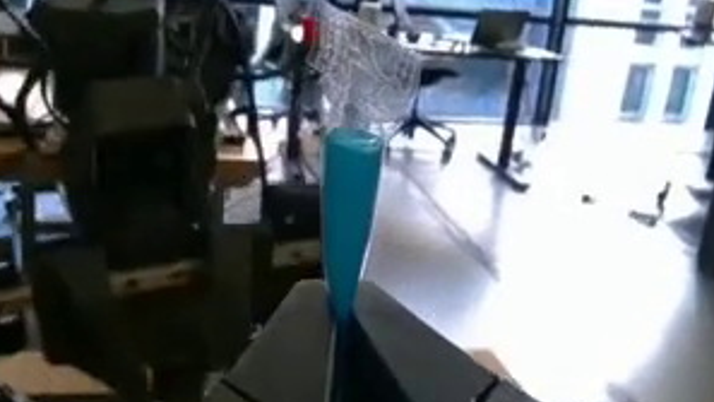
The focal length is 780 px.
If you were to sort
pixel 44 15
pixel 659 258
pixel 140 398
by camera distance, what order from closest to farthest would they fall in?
1. pixel 140 398
2. pixel 44 15
3. pixel 659 258

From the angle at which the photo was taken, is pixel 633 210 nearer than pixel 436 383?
No

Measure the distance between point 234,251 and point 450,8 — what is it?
16.473ft

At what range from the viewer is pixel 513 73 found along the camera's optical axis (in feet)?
16.17

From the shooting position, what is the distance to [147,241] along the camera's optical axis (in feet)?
1.14

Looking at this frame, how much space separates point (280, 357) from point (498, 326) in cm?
301.7

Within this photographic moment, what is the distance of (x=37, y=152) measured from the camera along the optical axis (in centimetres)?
161.4

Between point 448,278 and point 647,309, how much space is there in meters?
0.81

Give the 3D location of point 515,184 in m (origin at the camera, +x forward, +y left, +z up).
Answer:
(4.783, -0.929, 0.101)

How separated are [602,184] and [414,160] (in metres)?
1.13

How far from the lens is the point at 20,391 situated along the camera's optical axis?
0.76 meters

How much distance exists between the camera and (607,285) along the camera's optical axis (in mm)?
3517

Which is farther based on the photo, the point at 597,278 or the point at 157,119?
the point at 597,278

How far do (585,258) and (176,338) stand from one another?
360.3 cm

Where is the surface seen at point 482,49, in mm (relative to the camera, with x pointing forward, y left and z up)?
(4646, -714, 883)

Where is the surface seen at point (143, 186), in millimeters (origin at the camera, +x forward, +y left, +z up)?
(353, 99, 7)

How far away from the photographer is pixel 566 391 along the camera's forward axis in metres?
2.65

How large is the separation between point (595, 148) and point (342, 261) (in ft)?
17.55

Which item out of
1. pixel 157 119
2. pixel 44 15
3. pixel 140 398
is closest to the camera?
pixel 140 398

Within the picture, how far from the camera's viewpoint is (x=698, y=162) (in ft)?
16.06

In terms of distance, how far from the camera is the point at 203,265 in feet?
1.16

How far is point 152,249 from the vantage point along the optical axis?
13.66 inches

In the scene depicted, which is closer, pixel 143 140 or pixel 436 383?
pixel 436 383
